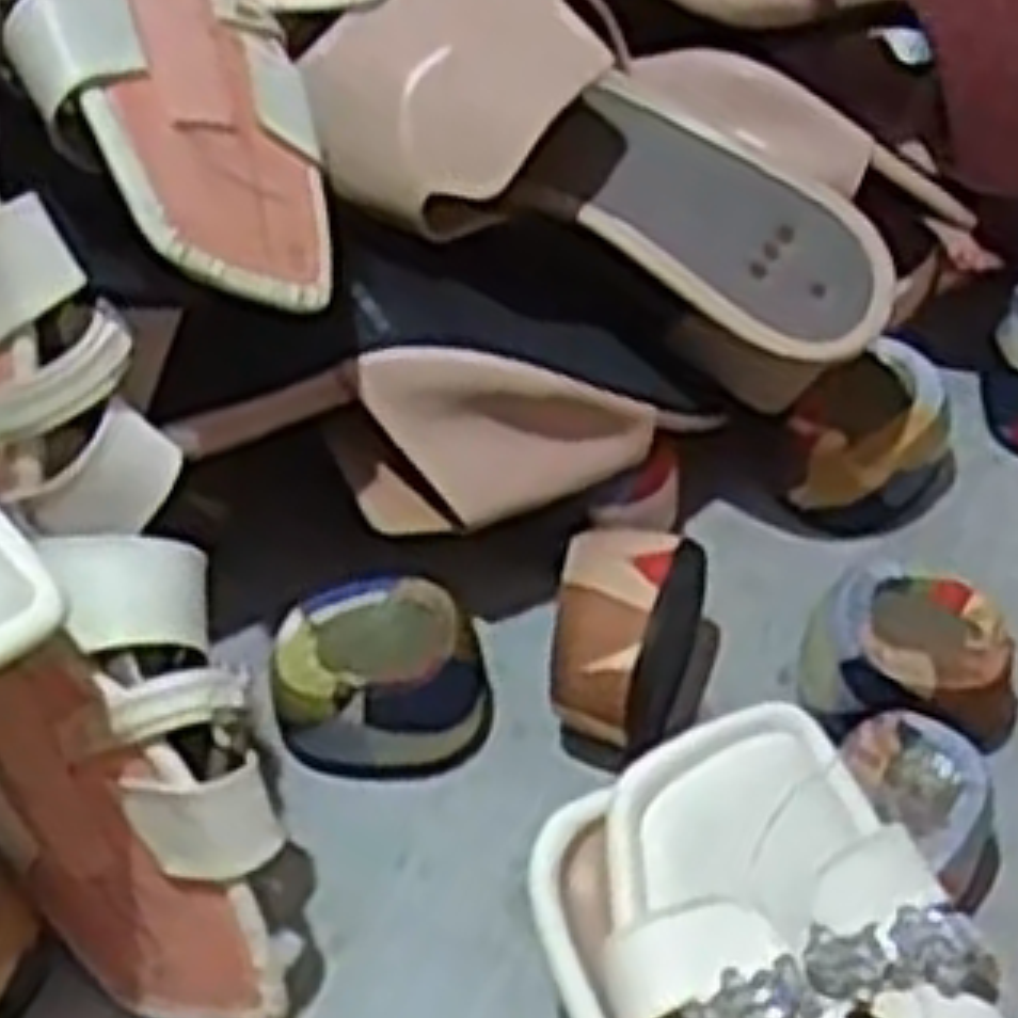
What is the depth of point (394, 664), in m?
0.555
